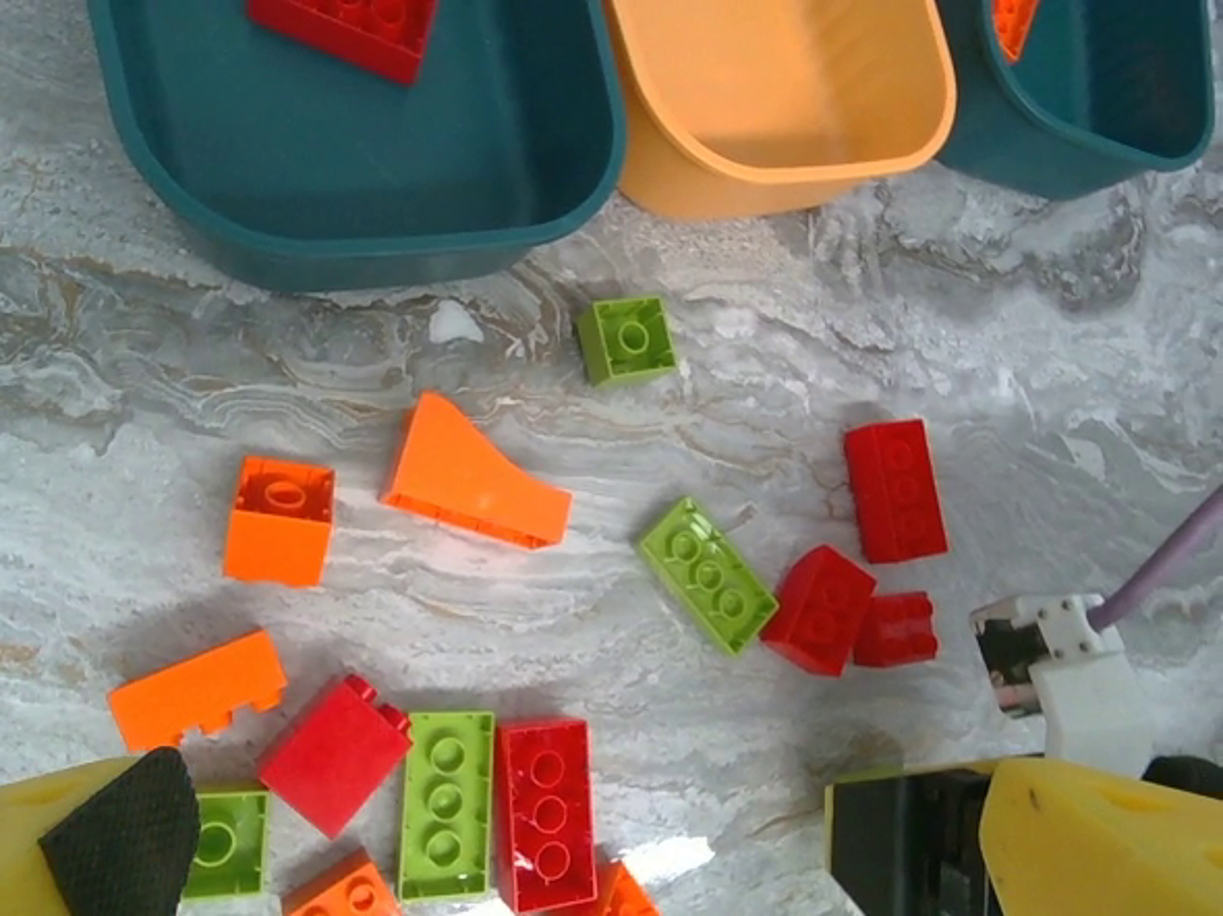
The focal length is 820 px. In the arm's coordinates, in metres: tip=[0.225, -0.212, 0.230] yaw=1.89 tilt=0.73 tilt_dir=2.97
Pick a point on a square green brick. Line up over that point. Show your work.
Square green brick: pixel (622, 332)
Where the gripper would land: (357, 705)
Gap right in the image ~ 0.100 m
Gap up in the image ~ 0.145 m
Image right, in the arm's axes = (cos(yaw), sin(yaw)) = (cos(1.89), sin(1.89)) = (-0.314, 0.949)
Image up, in the arm's axes = (-sin(yaw), cos(yaw)) = (-0.949, -0.314)
Move = gap right * image right + gap up * image up = 0.100 * (-0.314, 0.949) + 0.145 * (-0.949, -0.314) = (-0.169, 0.049) m
Goal = tip + move = (0.225, -0.212) + (-0.169, 0.049) = (0.056, -0.163) m
Distance to move = sqrt((-0.169)**2 + 0.049**2) = 0.176 m
Lined up to begin with (within 0.02 m)? 0.176 >= 0.02, so no
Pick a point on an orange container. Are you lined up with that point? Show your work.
Orange container: pixel (770, 104)
Where the gripper would land: (357, 705)
Gap right in the image ~ 0.184 m
Gap up in the image ~ 0.278 m
Image right, in the arm's axes = (cos(yaw), sin(yaw)) = (cos(1.89), sin(1.89)) = (-0.314, 0.949)
Image up, in the arm's axes = (-sin(yaw), cos(yaw)) = (-0.949, -0.314)
Move = gap right * image right + gap up * image up = 0.184 * (-0.314, 0.949) + 0.278 * (-0.949, -0.314) = (-0.322, 0.087) m
Goal = tip + move = (0.225, -0.212) + (-0.322, 0.087) = (-0.097, -0.125) m
Distance to move = sqrt((-0.322)**2 + 0.087**2) = 0.334 m
Lined up (within 0.02 m)? 0.334 >= 0.02, so no
